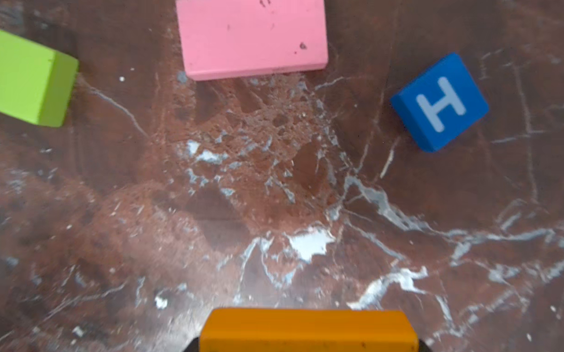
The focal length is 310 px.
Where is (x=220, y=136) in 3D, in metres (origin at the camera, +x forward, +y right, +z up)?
(0.150, -0.028, 0.018)

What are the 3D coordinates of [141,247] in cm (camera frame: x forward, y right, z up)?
(15.7, -6.7, -3.2)

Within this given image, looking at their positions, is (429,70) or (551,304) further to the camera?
(551,304)

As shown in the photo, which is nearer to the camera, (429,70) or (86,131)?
(429,70)

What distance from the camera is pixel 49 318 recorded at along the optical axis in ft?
0.53

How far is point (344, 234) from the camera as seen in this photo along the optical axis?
0.15m

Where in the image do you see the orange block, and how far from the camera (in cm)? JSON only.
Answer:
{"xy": [306, 327], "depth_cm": 8.6}

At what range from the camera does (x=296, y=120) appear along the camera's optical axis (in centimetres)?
14.9

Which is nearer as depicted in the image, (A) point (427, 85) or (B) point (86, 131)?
(A) point (427, 85)

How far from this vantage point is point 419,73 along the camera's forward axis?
0.475ft

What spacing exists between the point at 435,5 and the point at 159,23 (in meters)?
0.13

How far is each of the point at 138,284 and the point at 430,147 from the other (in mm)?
151

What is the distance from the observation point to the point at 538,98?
144 millimetres

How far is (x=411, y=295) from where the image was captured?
0.15m

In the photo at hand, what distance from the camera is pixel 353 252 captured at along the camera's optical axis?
154 millimetres

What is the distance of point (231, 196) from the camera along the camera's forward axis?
0.501 ft

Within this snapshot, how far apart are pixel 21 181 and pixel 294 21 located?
14.3 cm
